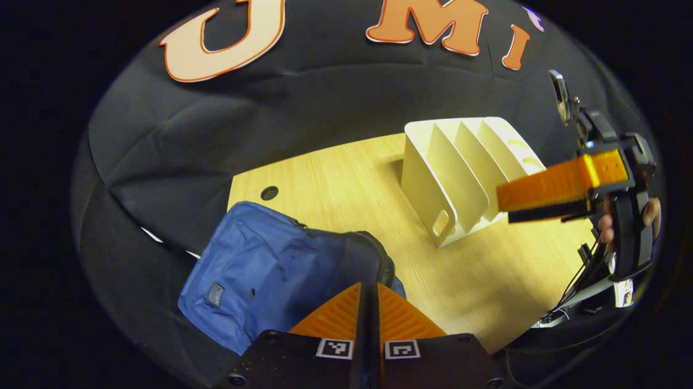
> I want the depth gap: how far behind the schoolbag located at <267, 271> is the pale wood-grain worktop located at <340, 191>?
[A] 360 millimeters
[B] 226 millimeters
B
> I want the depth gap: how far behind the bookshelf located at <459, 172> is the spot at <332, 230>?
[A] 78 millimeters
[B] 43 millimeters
A
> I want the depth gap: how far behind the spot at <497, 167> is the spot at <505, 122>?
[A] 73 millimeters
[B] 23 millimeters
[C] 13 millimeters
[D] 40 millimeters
A
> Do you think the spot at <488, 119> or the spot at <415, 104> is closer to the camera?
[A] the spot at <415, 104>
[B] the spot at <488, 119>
B
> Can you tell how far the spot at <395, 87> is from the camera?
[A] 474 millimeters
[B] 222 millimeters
A
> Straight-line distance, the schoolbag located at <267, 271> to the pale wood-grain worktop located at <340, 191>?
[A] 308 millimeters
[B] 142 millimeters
A
